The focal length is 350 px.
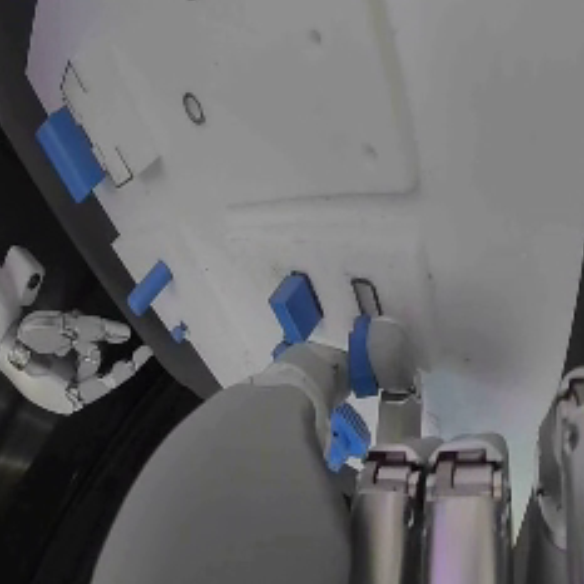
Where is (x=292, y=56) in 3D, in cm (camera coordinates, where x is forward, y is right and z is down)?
(9.7, -0.1, -5.8)

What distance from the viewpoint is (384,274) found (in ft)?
0.398

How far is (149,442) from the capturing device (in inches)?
39.74

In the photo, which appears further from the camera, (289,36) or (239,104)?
(239,104)

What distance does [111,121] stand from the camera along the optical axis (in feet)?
0.571

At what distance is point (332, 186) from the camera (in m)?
0.116

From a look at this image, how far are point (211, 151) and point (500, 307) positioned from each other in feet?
0.419

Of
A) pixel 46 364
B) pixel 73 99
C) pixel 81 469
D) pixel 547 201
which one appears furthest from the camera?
pixel 81 469

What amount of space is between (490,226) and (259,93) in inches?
3.24

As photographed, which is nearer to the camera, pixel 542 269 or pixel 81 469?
pixel 542 269

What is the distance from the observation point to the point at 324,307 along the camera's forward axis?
158 millimetres

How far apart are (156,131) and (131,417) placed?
116.5cm

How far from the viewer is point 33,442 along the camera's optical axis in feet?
3.134

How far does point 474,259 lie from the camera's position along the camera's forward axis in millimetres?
101

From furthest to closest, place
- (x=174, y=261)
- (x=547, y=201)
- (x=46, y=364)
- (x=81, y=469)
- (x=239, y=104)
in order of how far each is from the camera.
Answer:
1. (x=81, y=469)
2. (x=46, y=364)
3. (x=174, y=261)
4. (x=239, y=104)
5. (x=547, y=201)

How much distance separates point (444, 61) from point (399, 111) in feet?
0.055

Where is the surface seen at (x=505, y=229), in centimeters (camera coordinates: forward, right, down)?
(8.8, 6.2, -1.8)

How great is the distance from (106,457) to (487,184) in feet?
4.361

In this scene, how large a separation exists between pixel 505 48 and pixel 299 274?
110 mm

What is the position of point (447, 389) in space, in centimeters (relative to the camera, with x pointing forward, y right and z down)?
(14.3, 7.3, 3.4)

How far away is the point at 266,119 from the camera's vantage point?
11.8 centimetres

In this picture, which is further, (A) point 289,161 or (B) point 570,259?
(A) point 289,161

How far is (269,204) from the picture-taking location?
0.156m
